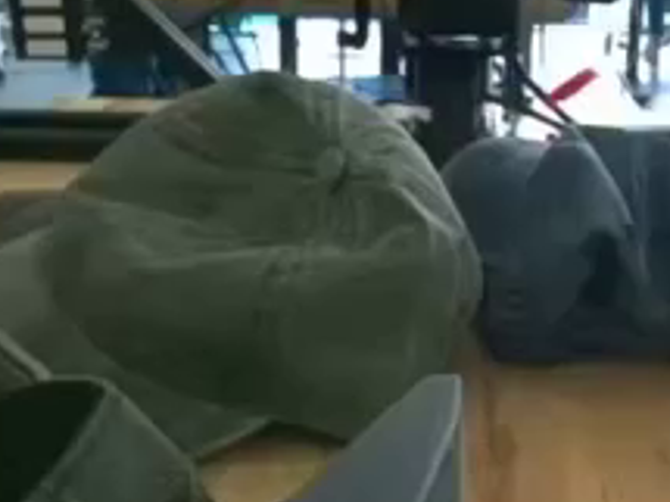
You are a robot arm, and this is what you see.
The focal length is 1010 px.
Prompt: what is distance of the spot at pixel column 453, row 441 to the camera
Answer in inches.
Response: Relative to the camera, the spot at pixel column 453, row 441 sits at a depth of 3.7 inches.

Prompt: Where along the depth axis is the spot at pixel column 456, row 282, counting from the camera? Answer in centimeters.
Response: The camera sees the spot at pixel column 456, row 282 at a depth of 39.1 centimeters.

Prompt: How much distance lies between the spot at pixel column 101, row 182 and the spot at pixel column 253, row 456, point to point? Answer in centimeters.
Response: The real-world distance between the spot at pixel column 101, row 182 and the spot at pixel column 253, row 456 is approximately 13.1 centimeters.

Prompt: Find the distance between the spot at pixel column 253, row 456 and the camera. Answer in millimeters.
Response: The z-distance from the camera to the spot at pixel column 253, row 456 is 417 millimeters.

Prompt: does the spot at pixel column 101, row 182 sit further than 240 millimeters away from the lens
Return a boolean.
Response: True

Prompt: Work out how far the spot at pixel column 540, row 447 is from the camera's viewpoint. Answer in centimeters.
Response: Seen from the camera, the spot at pixel column 540, row 447 lies at a depth of 41.5 centimeters.

